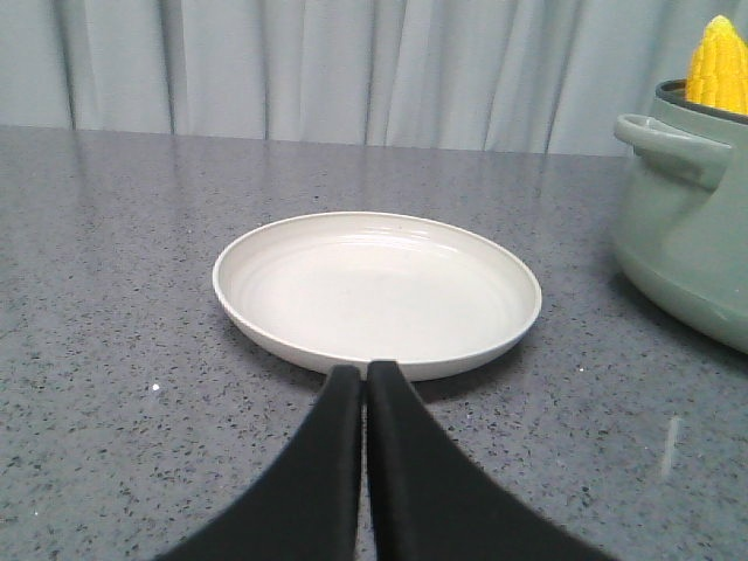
**From the tips of the fingers, how far forward along the approach axis is the white plate at <378, 291>, in cm? Just the number.**
24.0

**In this wrist-cam shot, is the pot at <691, 210> right of the fingers? Answer yes or no.**
Yes

**which way to nudge the arm for the white plate at <378, 291>, left or right**
right

**Robot, how far forward along the gripper's axis is the pot at <691, 210> from your fingertips, in cm? Just the number.**
20.9

